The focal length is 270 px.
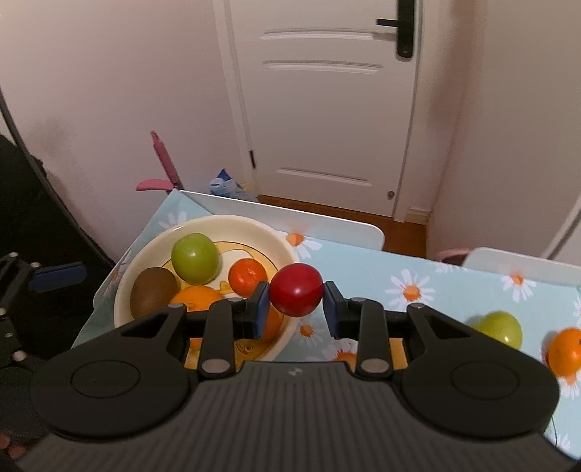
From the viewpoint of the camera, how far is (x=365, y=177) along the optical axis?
1261 millimetres

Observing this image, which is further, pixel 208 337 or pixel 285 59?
pixel 285 59

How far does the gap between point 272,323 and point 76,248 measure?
50.5 centimetres

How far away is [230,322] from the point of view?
0.080 m

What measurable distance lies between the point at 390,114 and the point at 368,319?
1097 mm

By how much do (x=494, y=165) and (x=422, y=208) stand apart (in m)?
0.751

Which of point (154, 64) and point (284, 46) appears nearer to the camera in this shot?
point (154, 64)

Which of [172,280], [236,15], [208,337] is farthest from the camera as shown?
[236,15]

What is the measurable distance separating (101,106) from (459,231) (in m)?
1.171

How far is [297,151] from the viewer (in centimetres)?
128.7

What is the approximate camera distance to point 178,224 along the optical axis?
0.311m

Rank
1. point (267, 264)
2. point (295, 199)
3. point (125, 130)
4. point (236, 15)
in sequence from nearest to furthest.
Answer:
point (267, 264) → point (125, 130) → point (236, 15) → point (295, 199)

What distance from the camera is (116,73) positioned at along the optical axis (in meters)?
0.575

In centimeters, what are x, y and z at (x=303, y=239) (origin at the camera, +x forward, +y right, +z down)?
(32.1, 1.1, 2.0)

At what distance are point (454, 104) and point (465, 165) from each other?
286 millimetres

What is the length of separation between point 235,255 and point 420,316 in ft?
0.825

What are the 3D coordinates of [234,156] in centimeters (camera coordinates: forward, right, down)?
(134.5, -30.8, -34.1)

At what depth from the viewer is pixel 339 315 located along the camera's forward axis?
98 millimetres

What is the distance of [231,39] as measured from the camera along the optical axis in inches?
37.58

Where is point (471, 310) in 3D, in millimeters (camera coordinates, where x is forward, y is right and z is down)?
(234, 190, 94)

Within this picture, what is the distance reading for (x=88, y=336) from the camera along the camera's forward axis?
8.58 inches

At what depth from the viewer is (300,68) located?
0.984 metres

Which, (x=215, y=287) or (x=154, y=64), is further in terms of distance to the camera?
(x=154, y=64)
